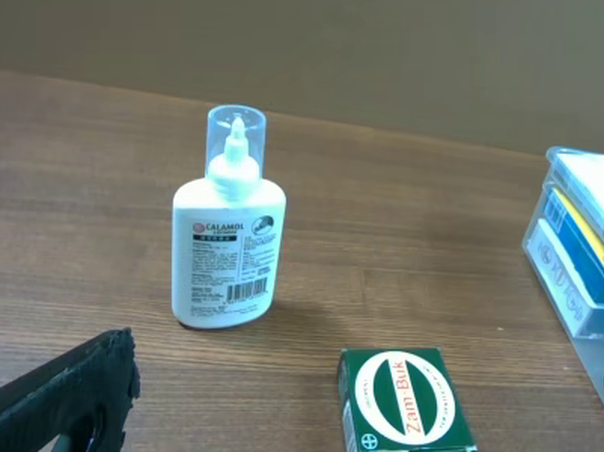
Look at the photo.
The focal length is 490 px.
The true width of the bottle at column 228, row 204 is 6.0 centimeters.
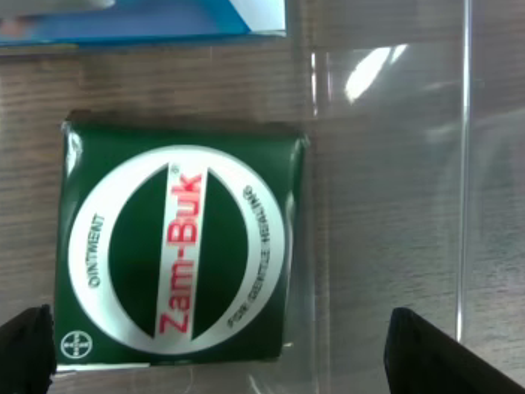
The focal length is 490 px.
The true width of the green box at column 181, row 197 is 5.9 centimeters.
